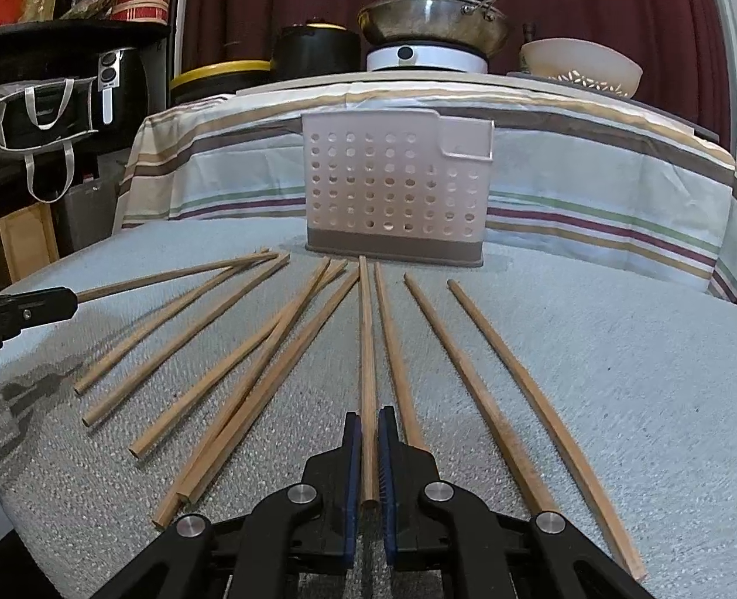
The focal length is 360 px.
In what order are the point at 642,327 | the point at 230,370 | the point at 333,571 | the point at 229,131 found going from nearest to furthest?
1. the point at 333,571
2. the point at 230,370
3. the point at 642,327
4. the point at 229,131

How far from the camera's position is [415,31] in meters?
0.522

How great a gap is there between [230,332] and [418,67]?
0.584m

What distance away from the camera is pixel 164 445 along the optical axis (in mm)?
127

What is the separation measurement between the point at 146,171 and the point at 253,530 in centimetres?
90.4

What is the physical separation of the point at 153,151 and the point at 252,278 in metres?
0.696

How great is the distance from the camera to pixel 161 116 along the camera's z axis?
697 mm

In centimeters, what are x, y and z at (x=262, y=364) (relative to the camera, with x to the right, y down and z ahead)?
(-5.5, 3.3, 17.9)

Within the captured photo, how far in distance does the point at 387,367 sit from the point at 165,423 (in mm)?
113

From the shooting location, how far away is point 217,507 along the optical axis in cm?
10.3

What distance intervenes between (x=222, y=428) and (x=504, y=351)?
151 millimetres

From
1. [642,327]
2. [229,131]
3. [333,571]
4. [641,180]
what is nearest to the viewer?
[333,571]

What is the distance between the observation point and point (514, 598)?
4.0cm

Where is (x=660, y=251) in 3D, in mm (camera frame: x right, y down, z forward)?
(420, -83, 388)

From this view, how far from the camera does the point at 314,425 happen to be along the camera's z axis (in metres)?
0.144

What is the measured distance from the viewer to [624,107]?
0.372 meters

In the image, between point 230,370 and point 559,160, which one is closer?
point 230,370

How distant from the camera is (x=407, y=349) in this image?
0.197 metres

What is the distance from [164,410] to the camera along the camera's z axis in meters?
0.147

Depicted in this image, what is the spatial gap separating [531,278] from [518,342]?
12.4 centimetres

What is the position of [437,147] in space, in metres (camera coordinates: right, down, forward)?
(0.061, -0.135, 0.294)

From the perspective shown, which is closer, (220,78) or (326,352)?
(326,352)

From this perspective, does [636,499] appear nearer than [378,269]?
Yes
